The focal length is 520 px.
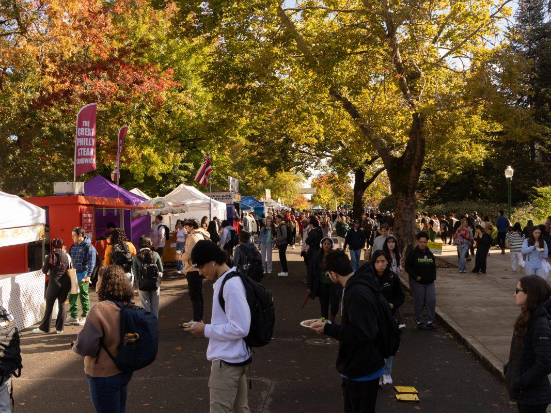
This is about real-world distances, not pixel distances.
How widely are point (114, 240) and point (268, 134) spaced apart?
27.2 meters

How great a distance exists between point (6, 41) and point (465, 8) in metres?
16.4

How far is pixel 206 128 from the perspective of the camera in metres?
18.2

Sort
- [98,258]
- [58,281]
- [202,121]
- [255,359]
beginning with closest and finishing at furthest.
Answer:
[255,359]
[58,281]
[98,258]
[202,121]

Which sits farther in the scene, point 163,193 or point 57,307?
point 163,193

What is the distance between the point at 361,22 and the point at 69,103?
39.1 ft

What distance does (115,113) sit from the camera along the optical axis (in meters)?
21.2

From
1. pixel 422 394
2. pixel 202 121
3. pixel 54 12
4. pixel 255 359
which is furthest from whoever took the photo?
pixel 202 121

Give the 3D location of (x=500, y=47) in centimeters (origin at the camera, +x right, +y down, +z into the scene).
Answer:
(711, -503, 1649)

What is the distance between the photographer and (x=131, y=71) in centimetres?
2166

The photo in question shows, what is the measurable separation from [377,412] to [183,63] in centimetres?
2483

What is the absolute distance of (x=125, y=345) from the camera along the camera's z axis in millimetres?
3871

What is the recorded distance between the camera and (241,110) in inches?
676

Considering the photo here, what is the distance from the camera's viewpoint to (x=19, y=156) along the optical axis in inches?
846

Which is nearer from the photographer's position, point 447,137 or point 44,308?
point 44,308

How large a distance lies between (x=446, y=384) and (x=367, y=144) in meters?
14.1

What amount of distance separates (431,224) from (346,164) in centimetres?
1206

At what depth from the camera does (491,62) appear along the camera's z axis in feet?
46.6

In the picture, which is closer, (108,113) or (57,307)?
(57,307)

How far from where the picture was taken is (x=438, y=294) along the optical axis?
1222 centimetres

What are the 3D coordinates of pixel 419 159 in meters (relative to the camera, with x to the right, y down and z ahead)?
(4.75, -1.54, 17.18)

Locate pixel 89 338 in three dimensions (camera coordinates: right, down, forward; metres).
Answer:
(-1.37, 0.97, 3.85)

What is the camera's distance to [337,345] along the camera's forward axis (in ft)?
26.4
